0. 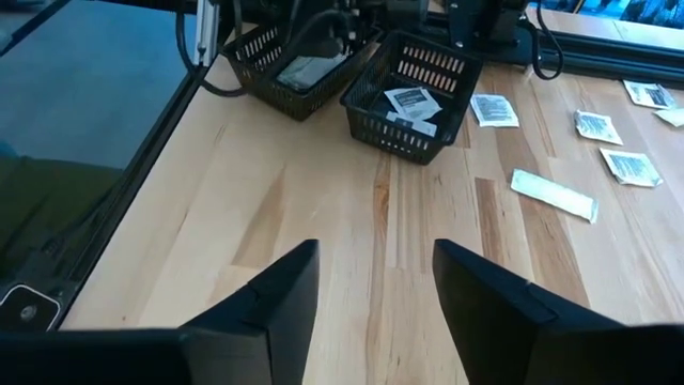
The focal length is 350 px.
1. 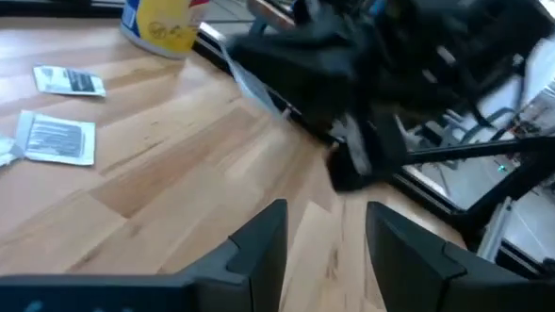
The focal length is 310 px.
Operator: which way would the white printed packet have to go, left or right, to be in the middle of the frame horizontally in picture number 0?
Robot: left
